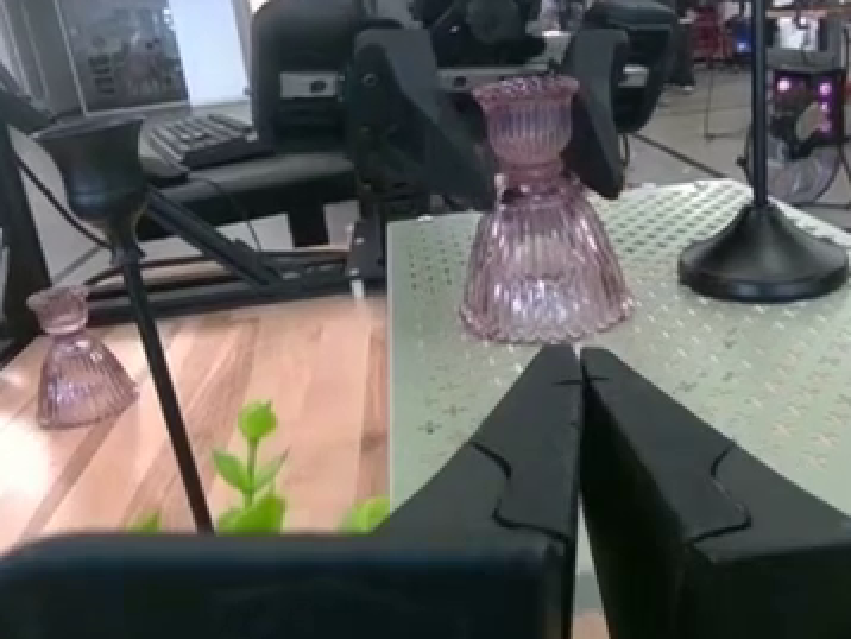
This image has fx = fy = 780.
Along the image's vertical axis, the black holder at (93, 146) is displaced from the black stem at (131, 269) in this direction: up.
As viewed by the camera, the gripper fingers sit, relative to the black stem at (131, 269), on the right.
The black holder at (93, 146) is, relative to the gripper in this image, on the left.
